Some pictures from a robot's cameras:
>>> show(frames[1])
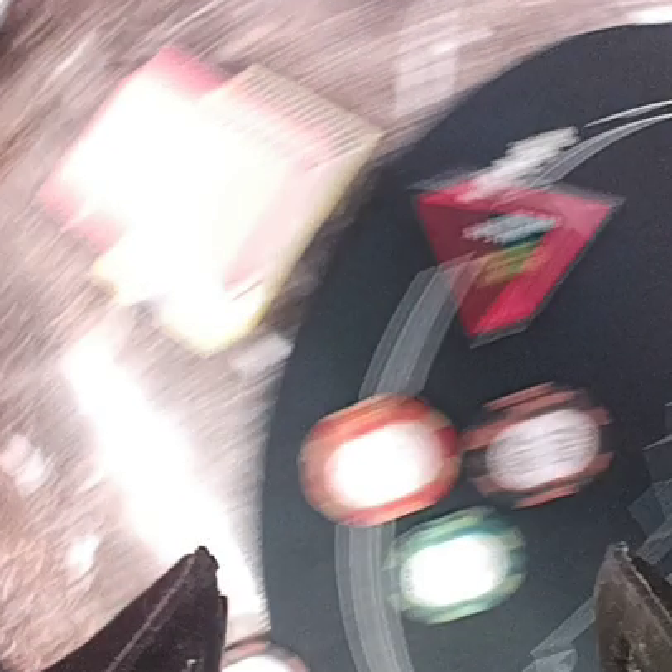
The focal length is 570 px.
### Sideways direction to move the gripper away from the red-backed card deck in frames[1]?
Right

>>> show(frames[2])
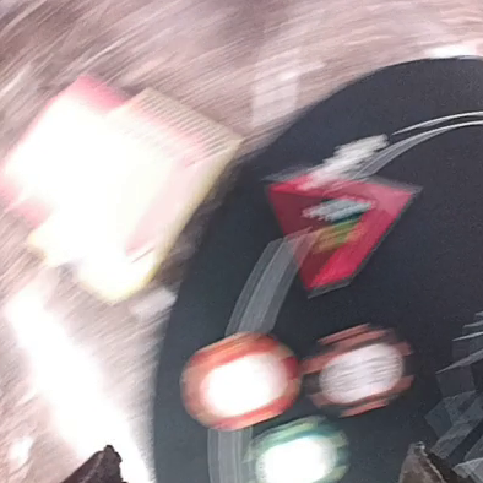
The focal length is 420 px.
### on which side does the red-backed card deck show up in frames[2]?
Left

